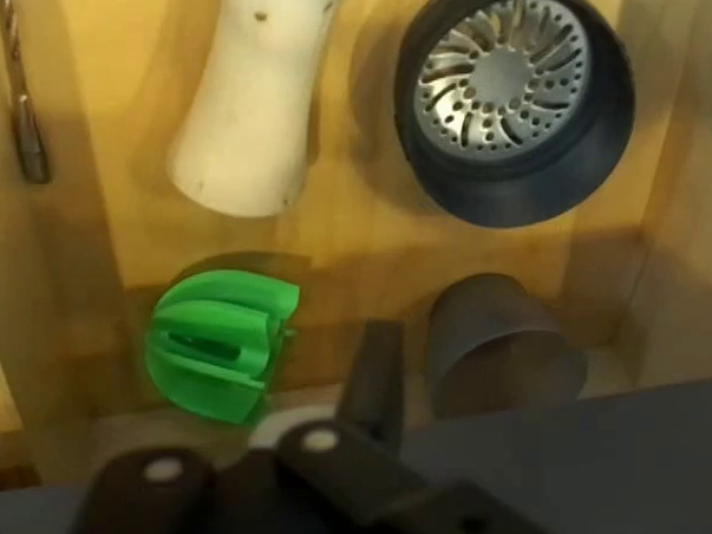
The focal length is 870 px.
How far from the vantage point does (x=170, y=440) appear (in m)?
0.39

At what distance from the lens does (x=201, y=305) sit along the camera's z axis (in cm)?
31.9

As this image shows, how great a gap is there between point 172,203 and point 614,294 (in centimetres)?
20.8

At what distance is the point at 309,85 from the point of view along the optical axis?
0.27 metres

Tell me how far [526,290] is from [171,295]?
0.517ft

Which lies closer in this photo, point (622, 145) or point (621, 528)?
point (621, 528)

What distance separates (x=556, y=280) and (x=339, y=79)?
0.486 feet

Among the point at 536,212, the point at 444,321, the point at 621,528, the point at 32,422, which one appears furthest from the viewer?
the point at 444,321

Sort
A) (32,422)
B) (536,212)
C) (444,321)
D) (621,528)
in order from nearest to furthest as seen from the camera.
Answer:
(621,528), (32,422), (536,212), (444,321)

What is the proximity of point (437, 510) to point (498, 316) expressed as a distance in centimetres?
25.8

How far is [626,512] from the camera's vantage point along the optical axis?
0.23 meters

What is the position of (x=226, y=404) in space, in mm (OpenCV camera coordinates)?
(-46, 50, 323)

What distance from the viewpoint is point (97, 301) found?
35.2 cm

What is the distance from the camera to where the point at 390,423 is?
0.13 meters

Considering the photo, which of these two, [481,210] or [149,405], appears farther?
[149,405]

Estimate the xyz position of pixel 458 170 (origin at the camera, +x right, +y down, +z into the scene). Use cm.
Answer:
(3.8, -3.6, 31.8)

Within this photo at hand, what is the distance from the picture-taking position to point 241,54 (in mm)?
258

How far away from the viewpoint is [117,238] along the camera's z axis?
0.34m

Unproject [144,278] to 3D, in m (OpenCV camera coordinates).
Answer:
(-0.081, 0.004, 0.350)

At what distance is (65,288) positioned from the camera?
34.5 cm

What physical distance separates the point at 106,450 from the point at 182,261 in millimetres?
97

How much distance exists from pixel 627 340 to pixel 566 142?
131 millimetres

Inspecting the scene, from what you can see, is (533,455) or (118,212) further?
(118,212)
